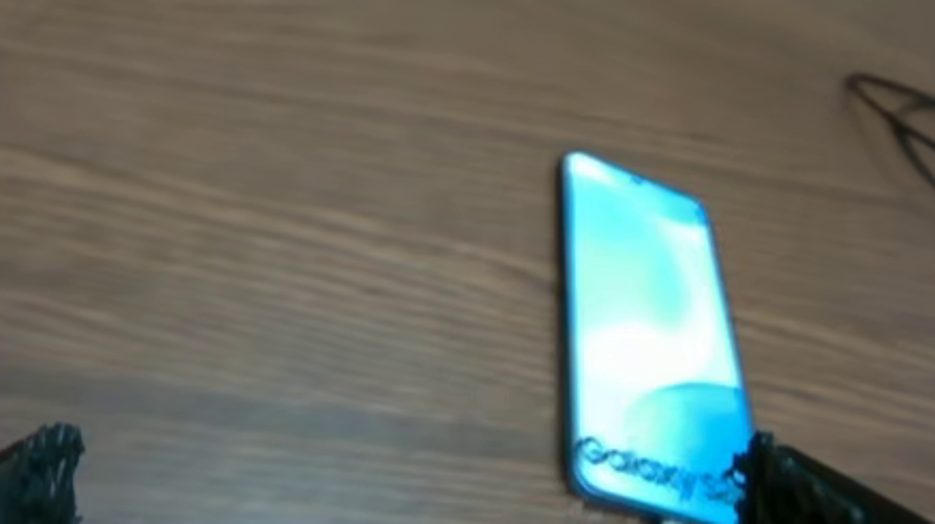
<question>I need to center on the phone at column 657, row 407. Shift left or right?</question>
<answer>Right.</answer>
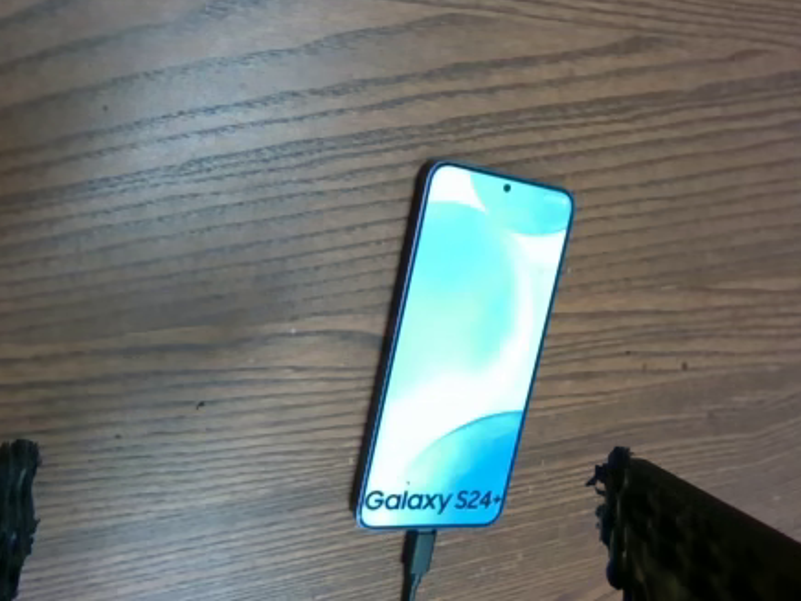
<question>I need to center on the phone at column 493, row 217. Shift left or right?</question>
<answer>Right.</answer>
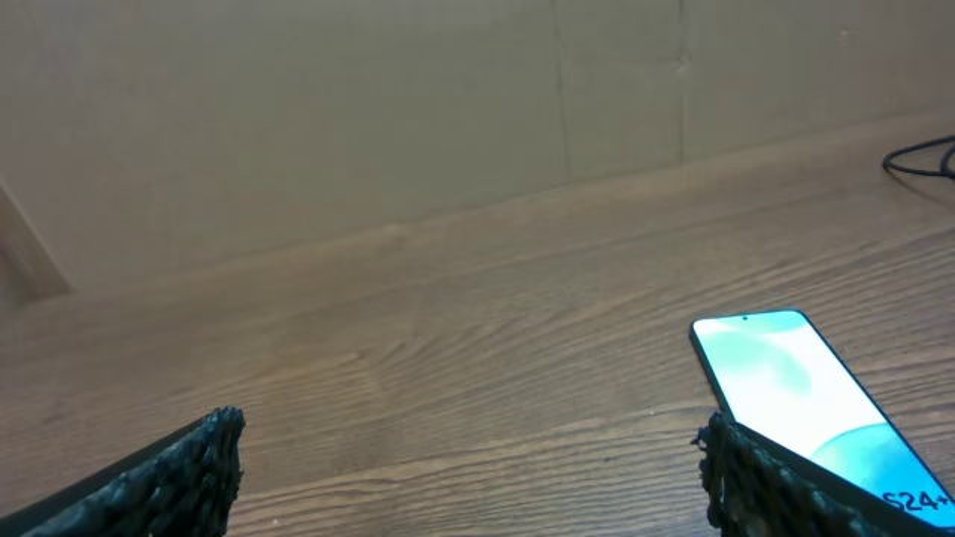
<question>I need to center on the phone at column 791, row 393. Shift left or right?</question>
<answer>Right.</answer>
